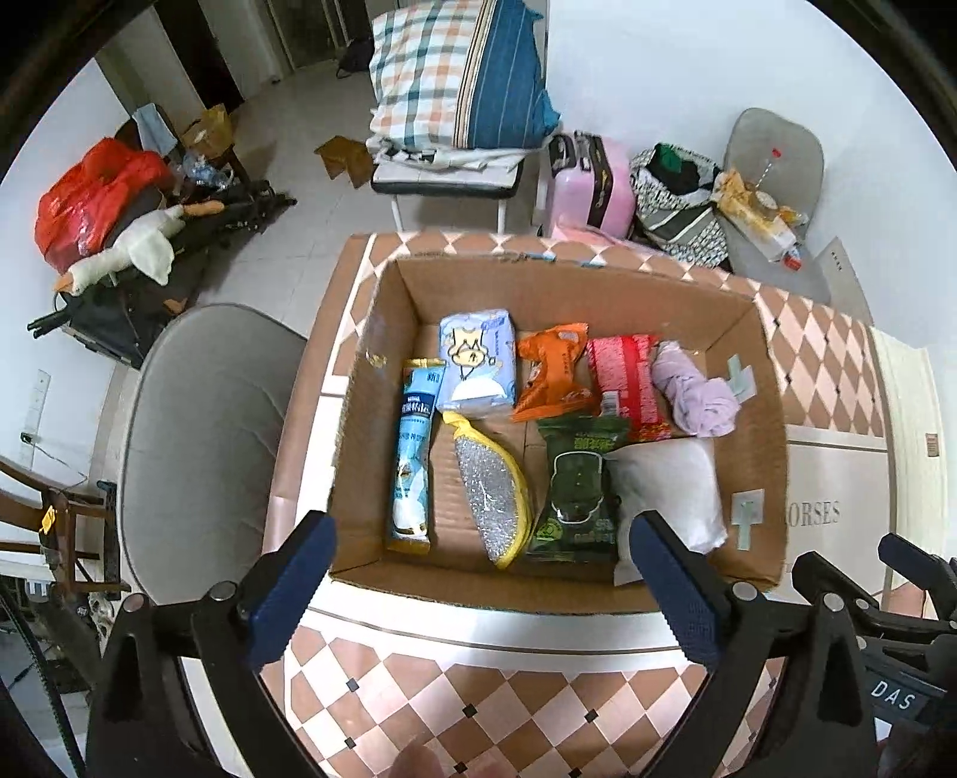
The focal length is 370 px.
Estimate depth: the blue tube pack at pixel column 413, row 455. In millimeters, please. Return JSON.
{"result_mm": 293}
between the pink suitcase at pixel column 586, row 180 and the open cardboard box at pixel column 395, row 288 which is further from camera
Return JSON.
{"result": "pink suitcase"}
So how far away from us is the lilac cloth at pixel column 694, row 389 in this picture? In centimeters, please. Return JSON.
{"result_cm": 27.7}
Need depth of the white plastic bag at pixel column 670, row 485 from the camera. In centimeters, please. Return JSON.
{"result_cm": 23.9}
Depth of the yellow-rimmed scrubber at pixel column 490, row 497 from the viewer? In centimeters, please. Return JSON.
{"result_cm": 27.4}
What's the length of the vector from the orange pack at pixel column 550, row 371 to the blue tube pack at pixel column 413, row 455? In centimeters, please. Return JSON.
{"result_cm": 13.0}
